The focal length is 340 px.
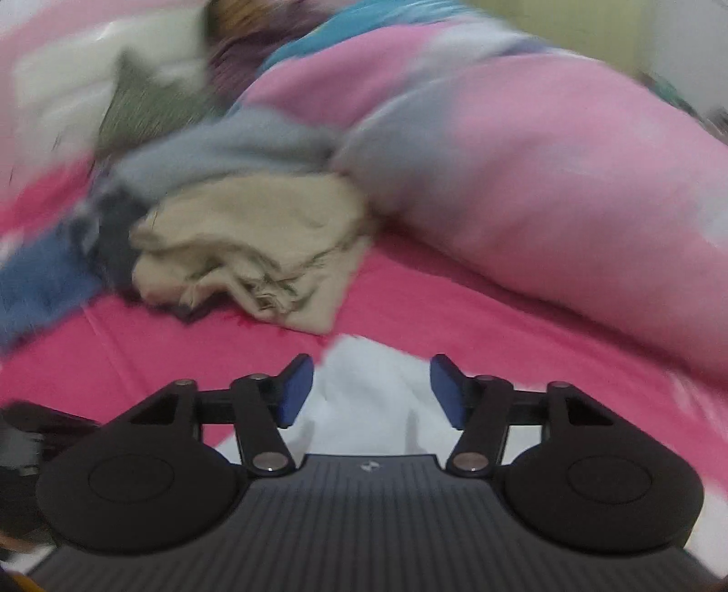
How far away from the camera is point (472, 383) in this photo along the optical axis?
9.6 cm

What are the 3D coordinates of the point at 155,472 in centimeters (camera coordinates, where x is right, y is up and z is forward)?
(-4.0, -3.4, 4.7)

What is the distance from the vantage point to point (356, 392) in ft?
0.745

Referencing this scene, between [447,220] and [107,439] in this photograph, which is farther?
[447,220]

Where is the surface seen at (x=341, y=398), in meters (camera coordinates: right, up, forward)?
(-0.020, -0.077, 0.226)

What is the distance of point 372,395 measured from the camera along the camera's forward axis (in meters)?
0.224

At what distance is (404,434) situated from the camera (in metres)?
0.203

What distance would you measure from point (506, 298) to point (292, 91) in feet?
1.188

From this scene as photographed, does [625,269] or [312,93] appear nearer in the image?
[625,269]

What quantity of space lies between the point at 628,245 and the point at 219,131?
446 mm

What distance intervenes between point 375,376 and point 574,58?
15.50 inches

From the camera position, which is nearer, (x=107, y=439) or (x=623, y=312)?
(x=107, y=439)

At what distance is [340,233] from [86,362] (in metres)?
0.301

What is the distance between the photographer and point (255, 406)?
0.078m

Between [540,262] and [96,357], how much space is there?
16.82 inches

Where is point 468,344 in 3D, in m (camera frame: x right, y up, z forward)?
(0.085, -0.051, 0.287)

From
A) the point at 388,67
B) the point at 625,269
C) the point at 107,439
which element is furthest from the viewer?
the point at 388,67

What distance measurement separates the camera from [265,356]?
0.906 feet

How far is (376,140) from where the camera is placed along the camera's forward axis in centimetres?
32.8

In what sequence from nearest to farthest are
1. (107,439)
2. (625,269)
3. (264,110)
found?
(107,439) → (625,269) → (264,110)

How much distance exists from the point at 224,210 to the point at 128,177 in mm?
144

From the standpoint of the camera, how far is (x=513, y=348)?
11.09 inches

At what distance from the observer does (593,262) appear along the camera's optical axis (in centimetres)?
24.5
